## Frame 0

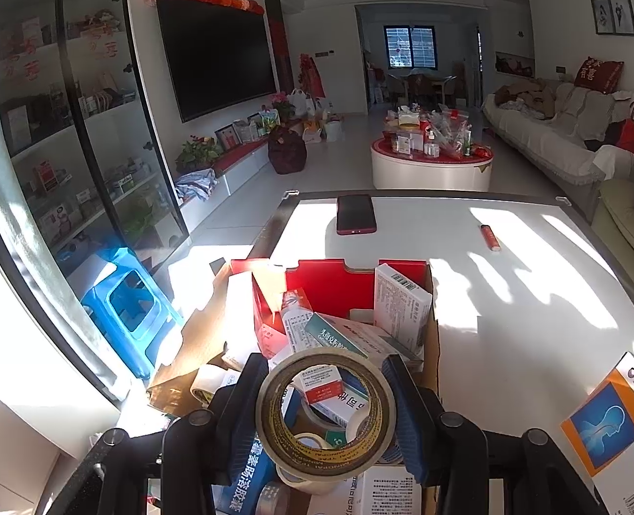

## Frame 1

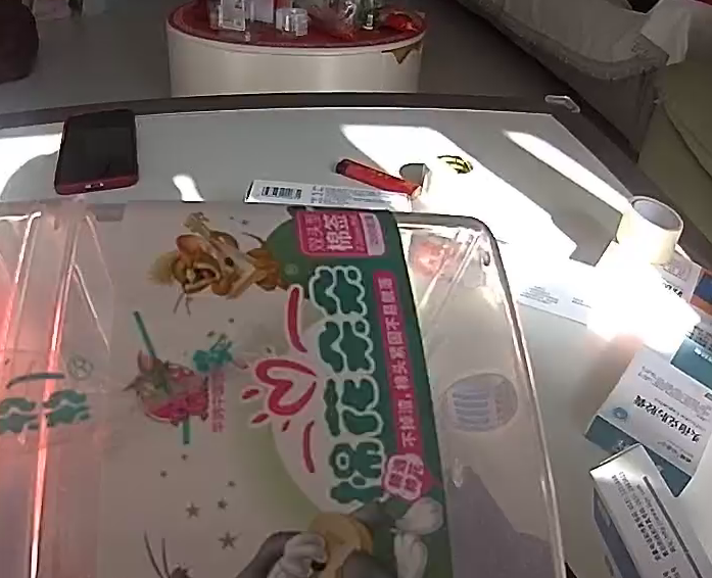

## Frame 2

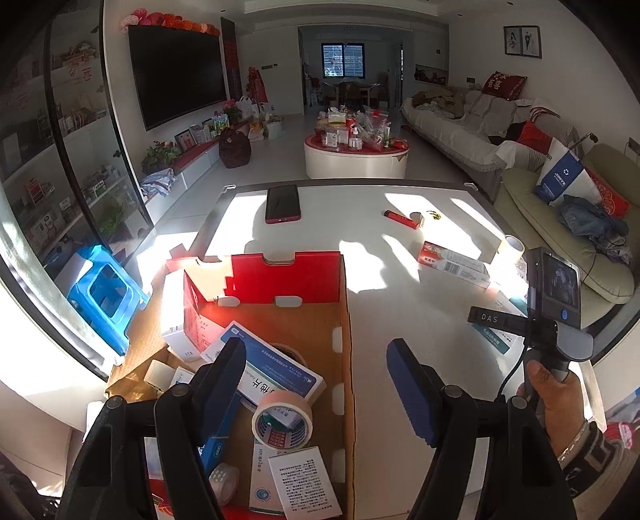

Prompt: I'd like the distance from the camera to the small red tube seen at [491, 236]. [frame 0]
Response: around 48.2 centimetres

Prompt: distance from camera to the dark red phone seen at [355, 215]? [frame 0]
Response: around 59.9 centimetres

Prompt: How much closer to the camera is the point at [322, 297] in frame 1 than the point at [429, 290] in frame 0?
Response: 20.7 centimetres

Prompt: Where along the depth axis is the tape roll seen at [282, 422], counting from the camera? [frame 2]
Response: around 19.7 centimetres

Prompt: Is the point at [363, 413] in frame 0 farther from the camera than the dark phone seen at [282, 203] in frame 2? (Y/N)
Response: N

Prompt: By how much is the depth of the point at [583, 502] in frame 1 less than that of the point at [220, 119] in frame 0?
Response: 207.6 centimetres

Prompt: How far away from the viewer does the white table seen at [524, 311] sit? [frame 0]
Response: around 34.1 centimetres

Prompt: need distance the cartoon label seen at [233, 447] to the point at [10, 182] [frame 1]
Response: around 54.2 centimetres

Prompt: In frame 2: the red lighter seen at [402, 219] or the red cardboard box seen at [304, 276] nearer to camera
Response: the red cardboard box

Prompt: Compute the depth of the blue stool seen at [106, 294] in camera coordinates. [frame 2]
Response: around 96.7 centimetres

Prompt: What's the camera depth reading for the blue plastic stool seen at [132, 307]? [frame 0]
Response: around 121.6 centimetres

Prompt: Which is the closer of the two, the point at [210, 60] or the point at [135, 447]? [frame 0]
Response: the point at [135, 447]

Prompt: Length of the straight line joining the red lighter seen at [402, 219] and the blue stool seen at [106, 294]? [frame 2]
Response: around 141.8 centimetres

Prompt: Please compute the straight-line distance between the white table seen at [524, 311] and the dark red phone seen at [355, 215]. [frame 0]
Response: around 36.8 centimetres

